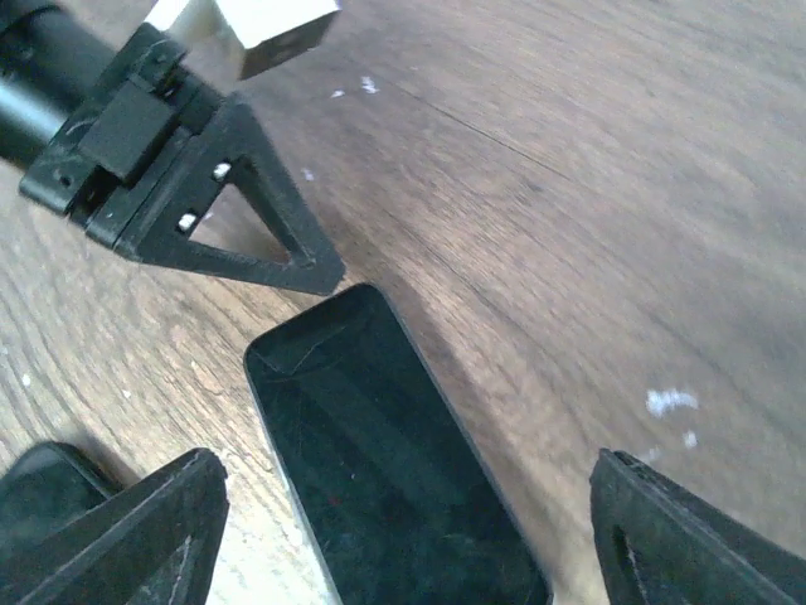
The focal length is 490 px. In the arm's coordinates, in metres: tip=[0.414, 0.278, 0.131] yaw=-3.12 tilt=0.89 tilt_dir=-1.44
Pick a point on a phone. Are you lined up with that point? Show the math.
Phone: at (379, 468)
Where the gripper would land if lowered straight down: (444, 507)
Gap right in the image: about -0.026 m
Gap up in the image: about 0.015 m
Image right, in the arm's axes = (cos(yaw), sin(yaw)) = (cos(-3.12), sin(-3.12)) = (-1.000, -0.022)
Image up, in the arm's axes = (-sin(yaw), cos(yaw)) = (0.022, -1.000)
Move = gap right * image right + gap up * image up = -0.026 * (-1.000, -0.022) + 0.015 * (0.022, -1.000) = (0.026, -0.014) m
Target = tip + move = (0.414, 0.278) + (0.026, -0.014) = (0.440, 0.264) m
Length of the move = sqrt(0.026^2 + (-0.014)^2) = 0.030 m
Lined up (within 0.02 m)? 0.030 >= 0.02, so no
